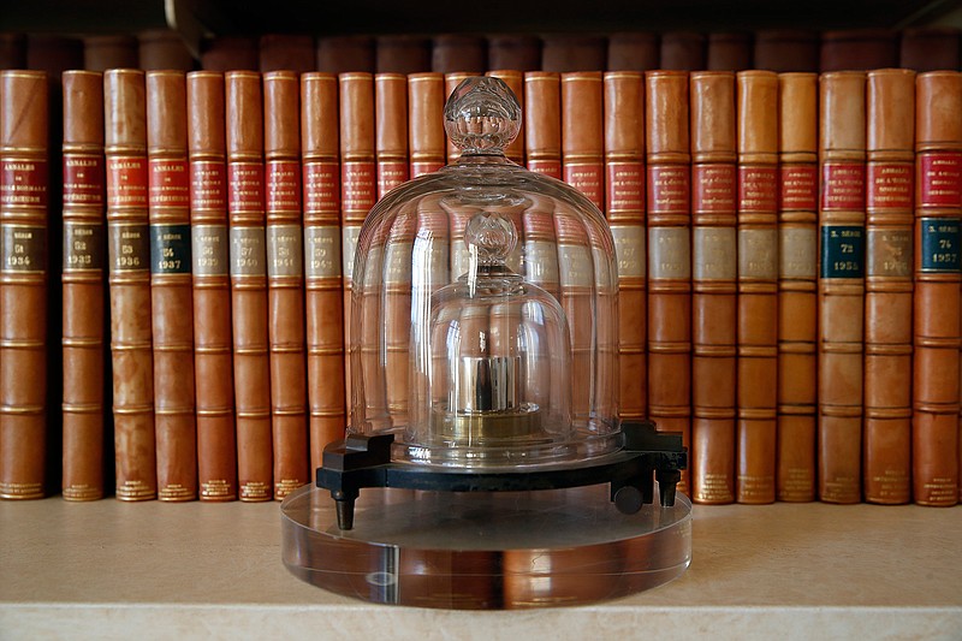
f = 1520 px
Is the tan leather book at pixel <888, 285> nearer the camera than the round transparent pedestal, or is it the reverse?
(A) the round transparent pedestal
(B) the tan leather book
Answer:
(A)
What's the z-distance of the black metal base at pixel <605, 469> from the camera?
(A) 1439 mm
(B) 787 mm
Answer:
(B)
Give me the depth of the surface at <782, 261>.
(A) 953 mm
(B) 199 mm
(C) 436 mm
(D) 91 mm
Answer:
(A)
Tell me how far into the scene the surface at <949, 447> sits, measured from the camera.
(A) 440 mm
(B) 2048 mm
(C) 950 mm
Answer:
(C)
